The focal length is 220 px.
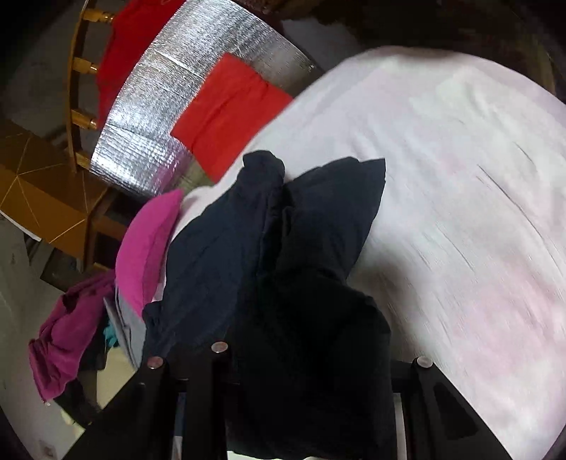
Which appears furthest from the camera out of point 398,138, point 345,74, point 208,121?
point 208,121

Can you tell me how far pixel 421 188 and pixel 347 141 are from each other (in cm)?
13.0

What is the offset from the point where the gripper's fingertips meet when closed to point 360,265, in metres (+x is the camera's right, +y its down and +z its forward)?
(0.061, -0.022, 0.047)

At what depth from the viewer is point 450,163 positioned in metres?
0.139

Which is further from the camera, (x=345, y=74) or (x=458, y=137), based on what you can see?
(x=345, y=74)

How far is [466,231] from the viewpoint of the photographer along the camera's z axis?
11.7 cm

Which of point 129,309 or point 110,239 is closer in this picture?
point 129,309

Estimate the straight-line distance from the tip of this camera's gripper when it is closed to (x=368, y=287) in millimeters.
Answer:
72

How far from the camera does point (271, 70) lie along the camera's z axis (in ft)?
1.959

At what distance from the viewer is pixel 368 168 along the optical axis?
0.203 metres

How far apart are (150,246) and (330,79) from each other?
0.628 meters

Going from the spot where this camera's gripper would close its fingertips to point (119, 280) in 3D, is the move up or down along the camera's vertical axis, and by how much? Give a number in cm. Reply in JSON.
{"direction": "down", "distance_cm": 7.1}

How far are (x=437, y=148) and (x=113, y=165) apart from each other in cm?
116.1

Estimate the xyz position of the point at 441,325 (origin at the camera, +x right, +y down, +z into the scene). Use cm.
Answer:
(10.1, 5.0, 10.8)

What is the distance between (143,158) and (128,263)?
0.541 meters

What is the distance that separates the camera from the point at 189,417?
0.151ft

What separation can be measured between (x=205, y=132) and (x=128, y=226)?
0.589 meters

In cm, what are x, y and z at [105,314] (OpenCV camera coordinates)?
(-76.1, 27.8, 64.9)

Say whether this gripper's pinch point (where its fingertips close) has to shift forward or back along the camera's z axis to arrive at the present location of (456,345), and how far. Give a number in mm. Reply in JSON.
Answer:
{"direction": "back", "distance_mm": 34}

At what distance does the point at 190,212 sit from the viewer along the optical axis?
23.10 inches

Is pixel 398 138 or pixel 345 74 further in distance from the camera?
pixel 345 74

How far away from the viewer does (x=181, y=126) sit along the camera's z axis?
680 millimetres

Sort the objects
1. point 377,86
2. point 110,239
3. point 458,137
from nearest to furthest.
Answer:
point 458,137 < point 377,86 < point 110,239

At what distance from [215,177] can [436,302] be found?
0.691 metres

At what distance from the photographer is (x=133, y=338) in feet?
2.038

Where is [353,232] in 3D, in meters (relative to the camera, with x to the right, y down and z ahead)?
(0.055, -0.013, 0.170)

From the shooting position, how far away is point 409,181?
0.545 ft
